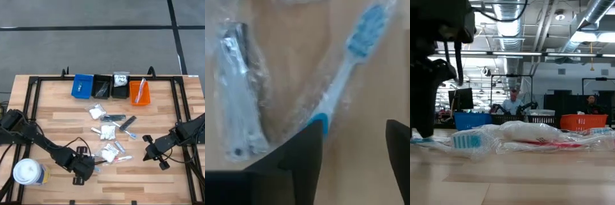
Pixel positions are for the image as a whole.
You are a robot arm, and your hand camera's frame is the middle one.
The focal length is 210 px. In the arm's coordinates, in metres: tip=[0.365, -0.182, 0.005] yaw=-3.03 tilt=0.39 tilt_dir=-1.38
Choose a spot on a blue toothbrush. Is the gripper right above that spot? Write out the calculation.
Blue toothbrush: pixel (347, 64)
Going straight down, the gripper lands at: (357, 125)
Error right in the picture ≈ -0.006 m
Error up in the picture ≈ 0.036 m
Picture right, in the arm's axes = (cos(yaw), sin(yaw)) = (cos(-3.03), sin(-3.03)) = (-0.994, -0.111)
Picture up, in the arm's axes = (-sin(yaw), cos(yaw)) = (0.111, -0.994)
Move = error right × picture right + error up × picture up = -0.006 × (-0.994, -0.111) + 0.036 × (0.111, -0.994) = (0.010, -0.035) m
Target = tip + move = (0.365, -0.182) + (0.010, -0.035) = (0.375, -0.217) m
Distance to move = √(0.010² + (-0.035)²) = 0.036 m
Lined up (within 0.02 m)? 0.036 ≥ 0.02, so no
